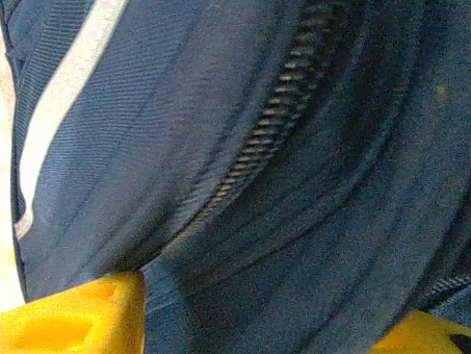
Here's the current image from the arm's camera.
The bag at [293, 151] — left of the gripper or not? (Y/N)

N

